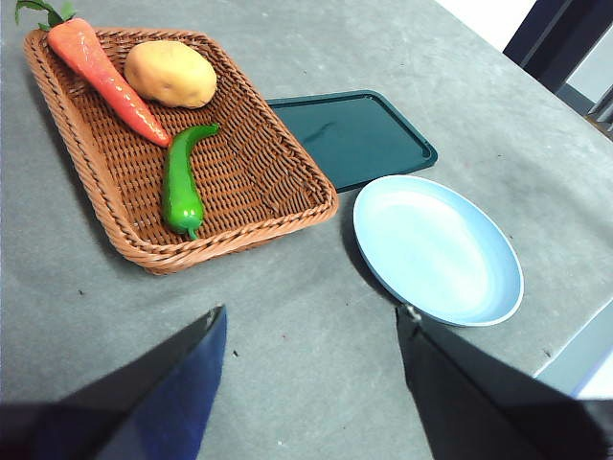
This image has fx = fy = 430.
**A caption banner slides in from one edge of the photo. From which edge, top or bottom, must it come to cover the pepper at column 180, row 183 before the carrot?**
bottom

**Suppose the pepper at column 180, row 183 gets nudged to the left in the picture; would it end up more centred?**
no

